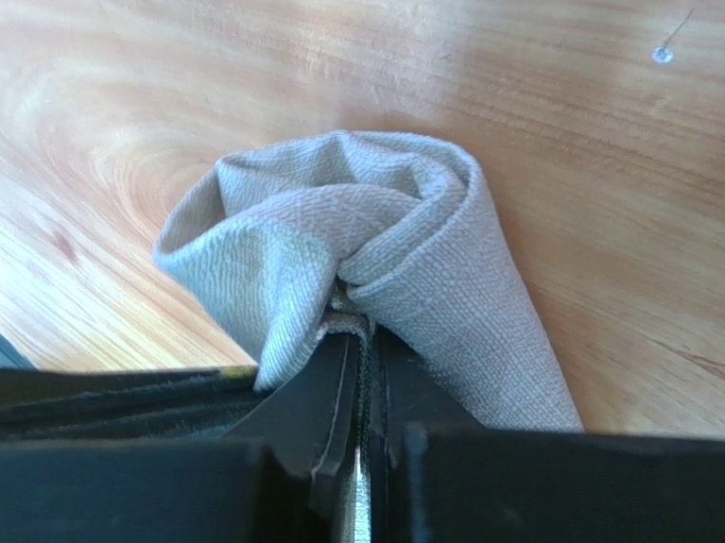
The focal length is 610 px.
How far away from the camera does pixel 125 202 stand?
0.222 meters

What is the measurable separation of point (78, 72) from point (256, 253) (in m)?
0.131

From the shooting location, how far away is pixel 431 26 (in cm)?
12.0

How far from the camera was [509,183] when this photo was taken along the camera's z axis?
124mm

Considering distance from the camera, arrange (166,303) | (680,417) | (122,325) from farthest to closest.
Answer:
(122,325), (166,303), (680,417)

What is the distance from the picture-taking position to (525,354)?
4.87 inches

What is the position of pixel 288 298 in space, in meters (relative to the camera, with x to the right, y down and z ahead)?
(-0.015, 0.005, 0.122)

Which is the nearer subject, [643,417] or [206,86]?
[643,417]

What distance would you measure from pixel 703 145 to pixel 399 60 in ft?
0.200

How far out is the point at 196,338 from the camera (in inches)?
9.06

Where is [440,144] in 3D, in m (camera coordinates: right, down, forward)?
(0.016, -0.026, 0.126)

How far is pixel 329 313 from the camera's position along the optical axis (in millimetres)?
127

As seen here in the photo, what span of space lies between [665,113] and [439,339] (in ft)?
0.185

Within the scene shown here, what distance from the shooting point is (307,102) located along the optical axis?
149mm

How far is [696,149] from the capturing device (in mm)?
100

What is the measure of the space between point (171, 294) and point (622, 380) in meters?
0.161

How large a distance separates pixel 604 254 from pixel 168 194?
141 millimetres

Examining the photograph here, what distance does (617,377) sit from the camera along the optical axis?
127 millimetres

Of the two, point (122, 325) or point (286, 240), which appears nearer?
point (286, 240)

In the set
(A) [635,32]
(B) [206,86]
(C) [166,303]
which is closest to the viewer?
(A) [635,32]

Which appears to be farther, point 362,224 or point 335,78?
point 335,78

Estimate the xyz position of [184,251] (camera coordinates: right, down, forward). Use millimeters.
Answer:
(-36, -4, 123)

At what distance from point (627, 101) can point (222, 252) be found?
0.079 m
